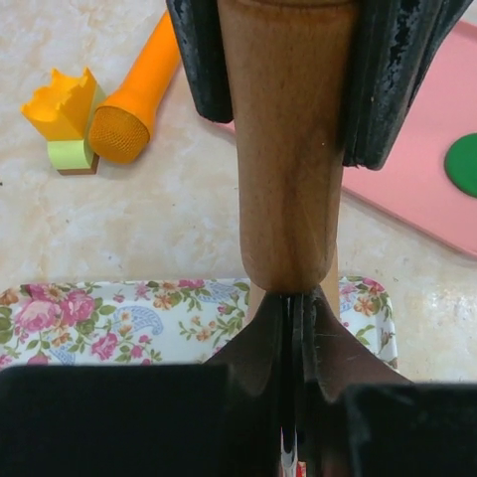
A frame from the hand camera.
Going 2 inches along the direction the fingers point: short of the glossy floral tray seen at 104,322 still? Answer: yes
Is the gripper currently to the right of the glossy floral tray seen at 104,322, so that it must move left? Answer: yes
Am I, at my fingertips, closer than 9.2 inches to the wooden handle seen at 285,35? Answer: yes
